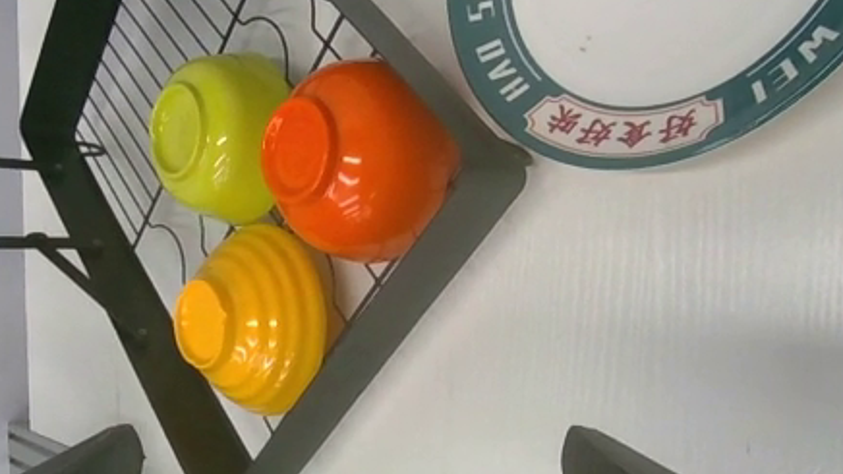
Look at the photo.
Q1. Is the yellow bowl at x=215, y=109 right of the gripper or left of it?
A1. left

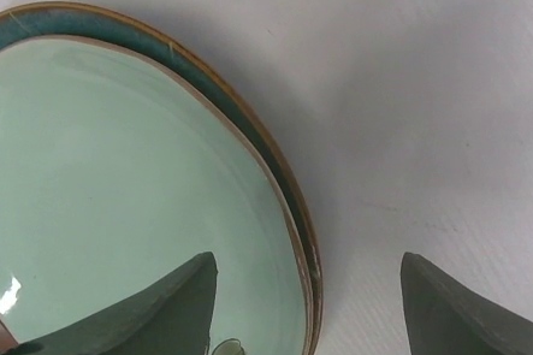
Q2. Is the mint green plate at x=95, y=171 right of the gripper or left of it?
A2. left

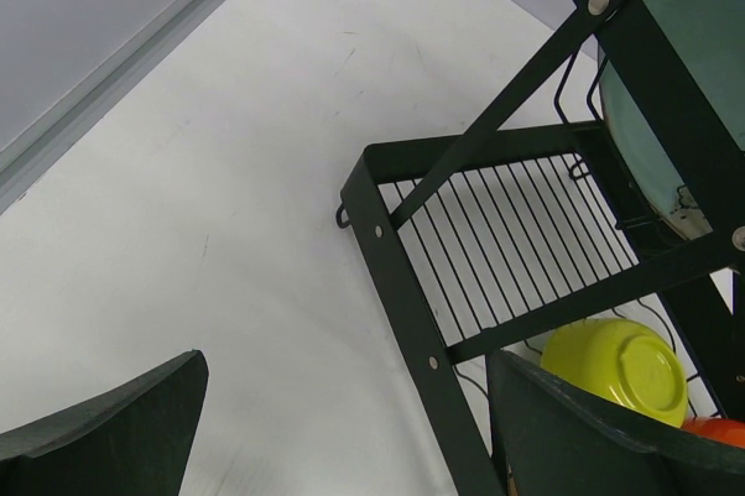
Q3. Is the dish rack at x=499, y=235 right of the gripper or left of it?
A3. right

